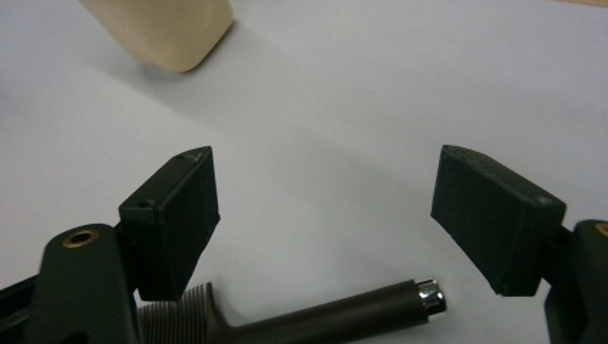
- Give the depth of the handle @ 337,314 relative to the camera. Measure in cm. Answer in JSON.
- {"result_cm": 14.0}
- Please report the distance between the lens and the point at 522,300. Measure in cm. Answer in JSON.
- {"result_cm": 14.0}
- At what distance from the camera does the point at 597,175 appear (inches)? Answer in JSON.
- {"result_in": 6.2}
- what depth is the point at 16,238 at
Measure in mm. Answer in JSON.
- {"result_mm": 222}
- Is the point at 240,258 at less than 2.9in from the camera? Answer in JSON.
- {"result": false}
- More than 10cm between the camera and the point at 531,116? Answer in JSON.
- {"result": true}
